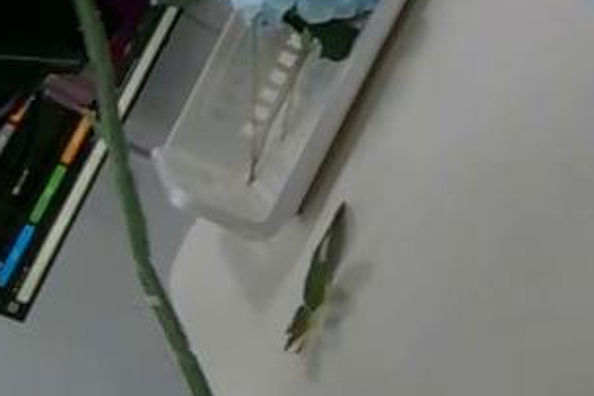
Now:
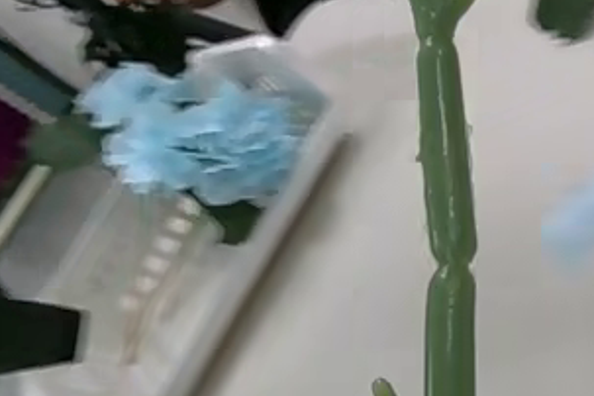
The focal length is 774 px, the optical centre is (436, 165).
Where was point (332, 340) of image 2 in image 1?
[425, 133]
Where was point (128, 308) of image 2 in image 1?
[249, 135]
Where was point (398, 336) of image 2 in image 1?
[481, 120]
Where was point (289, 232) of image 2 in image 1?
[384, 51]
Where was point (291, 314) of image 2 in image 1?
[389, 119]
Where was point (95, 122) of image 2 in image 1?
out of view
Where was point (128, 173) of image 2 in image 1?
out of view
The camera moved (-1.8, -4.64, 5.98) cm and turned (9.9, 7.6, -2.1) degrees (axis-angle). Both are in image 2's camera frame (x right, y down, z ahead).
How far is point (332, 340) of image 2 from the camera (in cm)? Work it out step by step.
In image 1: (425, 133)
Lens distortion: small
With the camera's turn undone = (425, 133) rotated by (-9.9, -7.6, 2.1) degrees = (319, 266)
Parallax in y = 266 - 340 = -74 px
Pixels from centre = 266 - 165 = 101 px
Depth = (focal length × move down - pixels from centre × move ahead) / parallax = (774 × (-4.64) - 101 × 5.98) / (-74) = (-3591.36 - 603.98) / (-74) = -4195.34 / (-74) = 56.7 cm
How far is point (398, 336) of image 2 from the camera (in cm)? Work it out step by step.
In image 1: (481, 120)
Lens distortion: small
With the camera's turn undone = (481, 120) rotated by (-9.9, -7.6, 2.1) degrees = (377, 254)
Parallax in y = 254 - 336 = -82 px
Pixels from centre = 254 - 165 = 89 px
Depth = (focal length × move down - pixels from centre × move ahead) / parallax = (774 × (-4.64) - 89 × 5.98) / (-82) = (-3591.36 - 532.22) / (-82) = -4123.58 / (-82) = 50.3 cm
